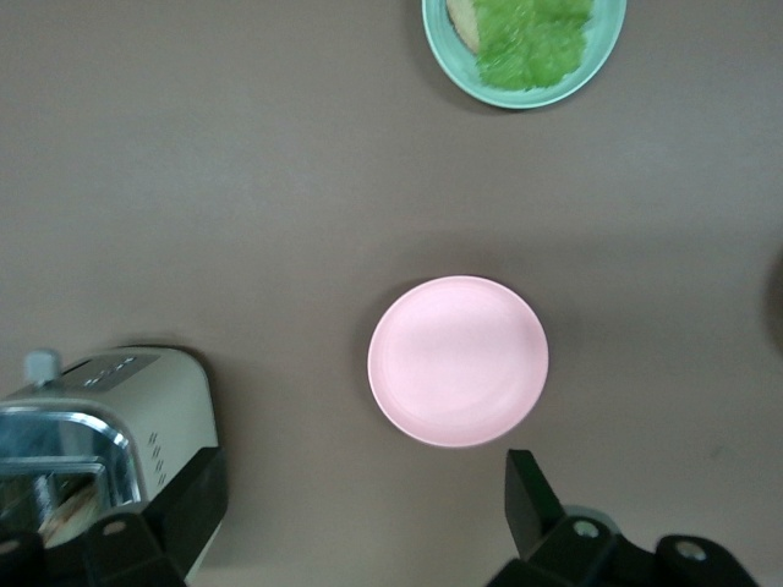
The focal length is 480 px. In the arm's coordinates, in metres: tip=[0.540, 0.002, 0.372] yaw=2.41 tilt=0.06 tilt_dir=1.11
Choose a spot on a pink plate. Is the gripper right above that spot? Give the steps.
Pink plate: at (458, 361)
Where the gripper would land: (381, 306)
Gap right in the image ≈ 0.087 m
Gap up in the image ≈ -0.066 m
Image right, in the arm's axes = (cos(yaw), sin(yaw)) = (cos(2.41), sin(2.41)) = (-0.744, 0.668)
Image up, in the arm's axes = (-sin(yaw), cos(yaw)) = (-0.668, -0.744)
Move = gap right * image right + gap up * image up = 0.087 * (-0.744, 0.668) + (-0.066) * (-0.668, -0.744) = (-0.021, 0.107) m
Goal = tip + move = (0.540, 0.002) + (-0.021, 0.107) = (0.519, 0.109) m
Length of the move = sqrt((-0.021)^2 + 0.107^2) = 0.109 m
Lined up (within 0.02 m)? 0.109 >= 0.02, so no
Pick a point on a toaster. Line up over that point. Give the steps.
Toaster: at (99, 433)
Where the gripper would land: (381, 306)
Gap right in the image ≈ -0.222 m
Gap up in the image ≈ -0.072 m
Image right, in the arm's axes = (cos(yaw), sin(yaw)) = (cos(2.41), sin(2.41)) = (-0.744, 0.668)
Image up, in the arm's axes = (-sin(yaw), cos(yaw)) = (-0.668, -0.744)
Move = gap right * image right + gap up * image up = -0.222 * (-0.744, 0.668) + (-0.072) * (-0.668, -0.744) = (0.213, -0.095) m
Goal = tip + move = (0.540, 0.002) + (0.213, -0.095) = (0.753, -0.093) m
Length of the move = sqrt(0.213^2 + (-0.095)^2) = 0.233 m
Lined up already (within 0.02 m)? 0.233 >= 0.02, so no
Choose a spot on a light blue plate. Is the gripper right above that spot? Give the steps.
Light blue plate: at (455, 58)
Where the gripper would land: (381, 306)
Gap right in the image ≈ 0.080 m
Gap up in the image ≈ 0.254 m
Image right, in the arm's axes = (cos(yaw), sin(yaw)) = (cos(2.41), sin(2.41)) = (-0.744, 0.668)
Image up, in the arm's axes = (-sin(yaw), cos(yaw)) = (-0.668, -0.744)
Move = gap right * image right + gap up * image up = 0.080 * (-0.744, 0.668) + 0.254 * (-0.668, -0.744) = (-0.229, -0.136) m
Goal = tip + move = (0.540, 0.002) + (-0.229, -0.136) = (0.311, -0.134) m
Length of the move = sqrt((-0.229)^2 + (-0.136)^2) = 0.266 m
Lined up (within 0.02 m)? 0.266 >= 0.02, so no
